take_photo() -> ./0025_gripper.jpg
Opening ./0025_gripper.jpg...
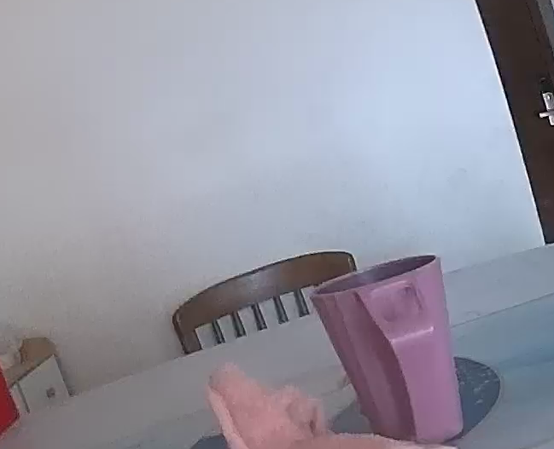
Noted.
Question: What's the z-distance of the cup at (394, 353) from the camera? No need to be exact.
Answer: 31 cm

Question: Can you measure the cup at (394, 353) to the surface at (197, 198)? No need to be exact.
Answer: 125 cm

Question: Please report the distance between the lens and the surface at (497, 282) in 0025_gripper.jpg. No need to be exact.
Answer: 71 cm

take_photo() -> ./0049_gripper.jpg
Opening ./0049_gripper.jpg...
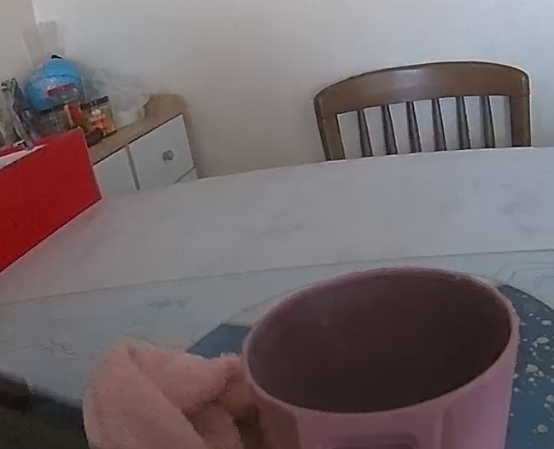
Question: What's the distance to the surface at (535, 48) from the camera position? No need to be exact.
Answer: 125 cm

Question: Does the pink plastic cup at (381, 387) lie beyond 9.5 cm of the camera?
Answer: yes

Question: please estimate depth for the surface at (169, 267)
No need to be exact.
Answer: 56 cm

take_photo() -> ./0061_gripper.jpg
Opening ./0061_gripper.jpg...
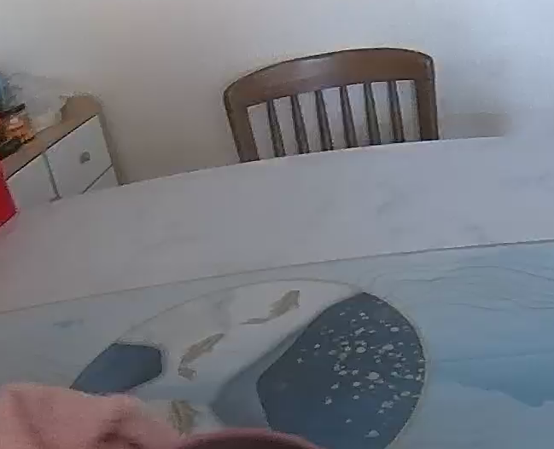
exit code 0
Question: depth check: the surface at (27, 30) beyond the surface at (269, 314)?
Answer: yes

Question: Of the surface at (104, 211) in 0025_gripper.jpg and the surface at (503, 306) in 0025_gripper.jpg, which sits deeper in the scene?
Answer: the surface at (104, 211) in 0025_gripper.jpg

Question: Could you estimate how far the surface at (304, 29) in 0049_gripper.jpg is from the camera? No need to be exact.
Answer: 136 cm

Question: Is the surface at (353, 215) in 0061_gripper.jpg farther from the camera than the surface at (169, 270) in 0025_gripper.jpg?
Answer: no

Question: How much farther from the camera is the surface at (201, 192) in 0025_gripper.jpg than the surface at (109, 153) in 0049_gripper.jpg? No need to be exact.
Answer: 35 cm

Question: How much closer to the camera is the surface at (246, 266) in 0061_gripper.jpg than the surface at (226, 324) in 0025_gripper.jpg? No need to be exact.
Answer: 96 cm

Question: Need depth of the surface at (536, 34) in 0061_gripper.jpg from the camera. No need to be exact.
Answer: 128 cm

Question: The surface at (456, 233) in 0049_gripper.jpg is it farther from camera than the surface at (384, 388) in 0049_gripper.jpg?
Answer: yes

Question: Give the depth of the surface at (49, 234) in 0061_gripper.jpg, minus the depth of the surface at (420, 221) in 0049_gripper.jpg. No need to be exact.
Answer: 22 cm

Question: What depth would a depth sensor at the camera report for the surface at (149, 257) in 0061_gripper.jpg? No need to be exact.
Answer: 60 cm

